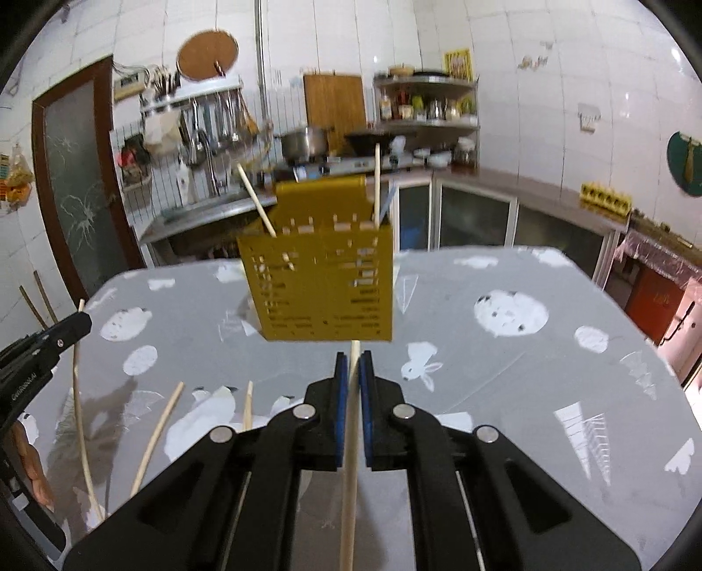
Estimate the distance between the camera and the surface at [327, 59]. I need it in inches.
It's 52.1 inches away.

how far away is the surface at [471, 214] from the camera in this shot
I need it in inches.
About 53.1 inches.

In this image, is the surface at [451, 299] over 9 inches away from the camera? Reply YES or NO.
YES

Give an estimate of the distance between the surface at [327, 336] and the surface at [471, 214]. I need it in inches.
Roughly 52.4 inches.

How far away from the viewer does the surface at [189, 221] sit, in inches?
Depth: 35.6 inches.

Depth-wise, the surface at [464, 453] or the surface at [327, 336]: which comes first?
That would be the surface at [464, 453].

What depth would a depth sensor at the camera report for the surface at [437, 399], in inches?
About 8.9 inches.

